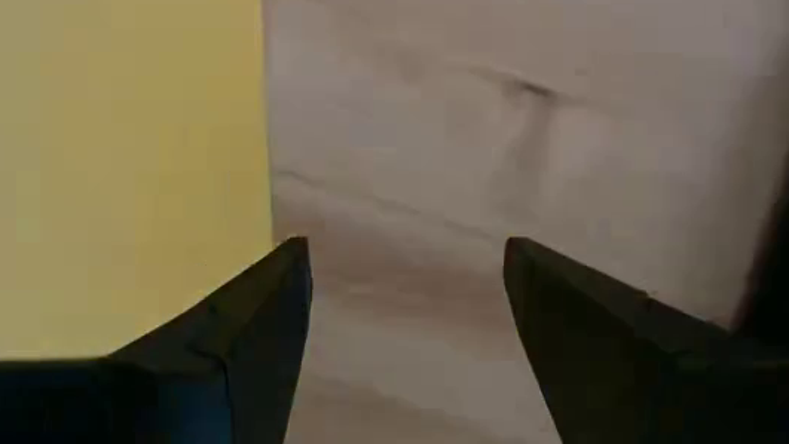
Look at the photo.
1. I need to center on the yellow sheet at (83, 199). Shift left or right?
Left
2. How far ahead of your fingertips is the yellow sheet, counting only the way the gripper faces in inches?
1.3 inches
